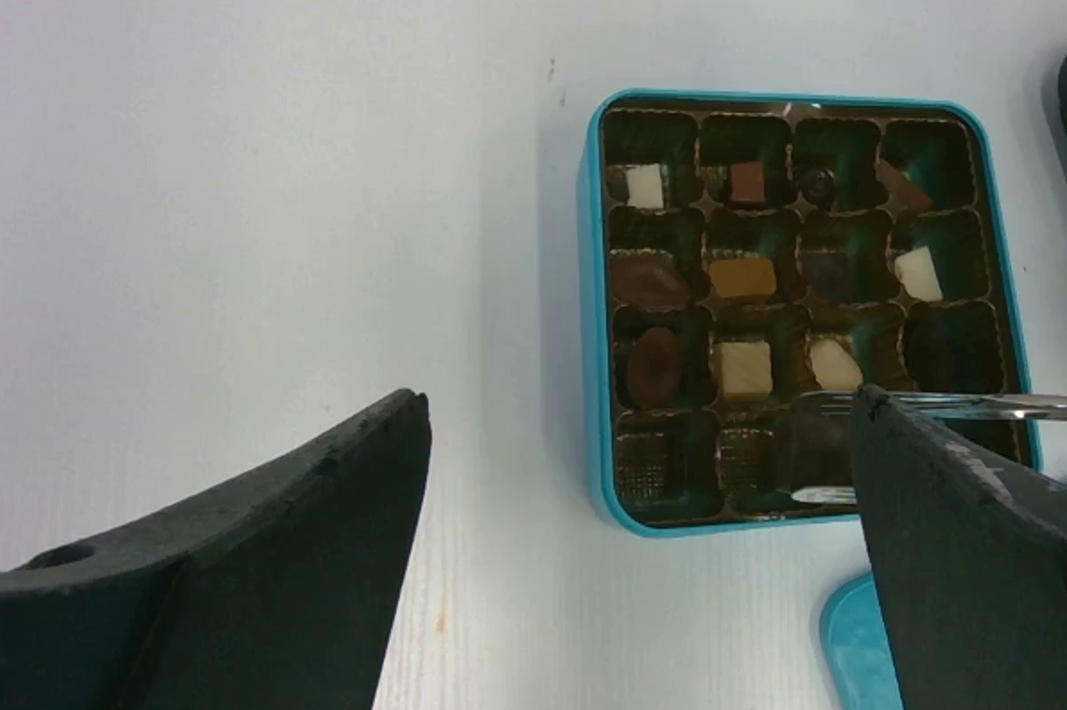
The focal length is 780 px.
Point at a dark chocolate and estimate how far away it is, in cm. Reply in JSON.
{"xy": [653, 370], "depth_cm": 33.6}
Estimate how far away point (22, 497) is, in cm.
30.3
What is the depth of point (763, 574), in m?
0.344
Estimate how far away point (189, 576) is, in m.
0.070
